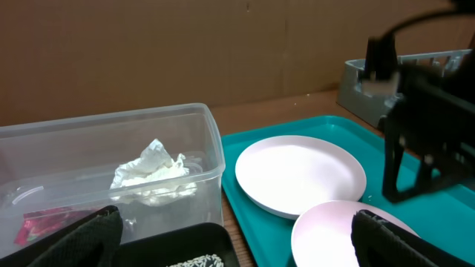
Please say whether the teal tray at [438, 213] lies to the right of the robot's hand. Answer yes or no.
Yes.
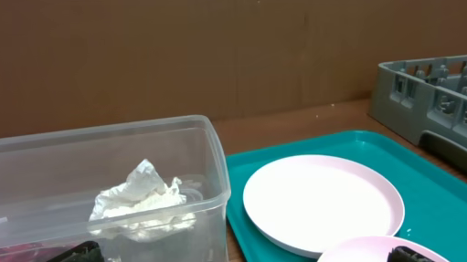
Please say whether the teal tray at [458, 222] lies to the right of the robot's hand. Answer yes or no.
Yes.
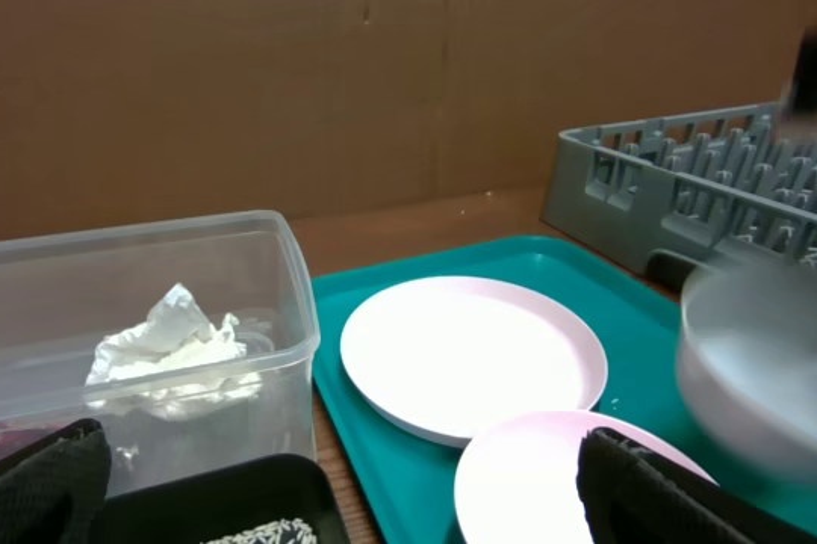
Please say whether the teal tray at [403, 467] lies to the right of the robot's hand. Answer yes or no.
Yes.
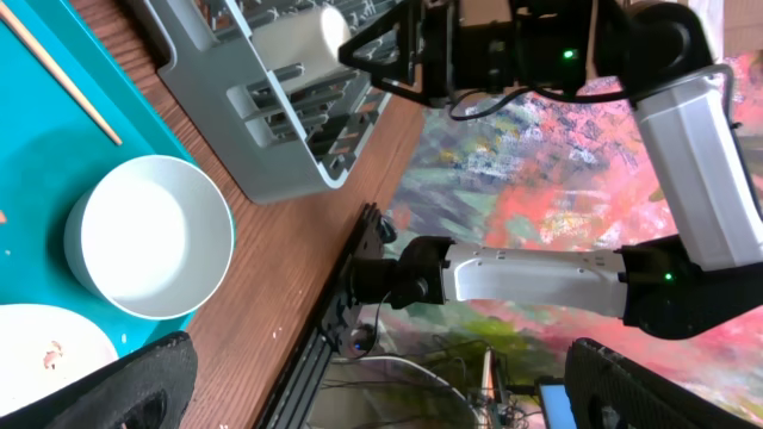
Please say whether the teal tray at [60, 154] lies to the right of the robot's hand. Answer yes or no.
No.
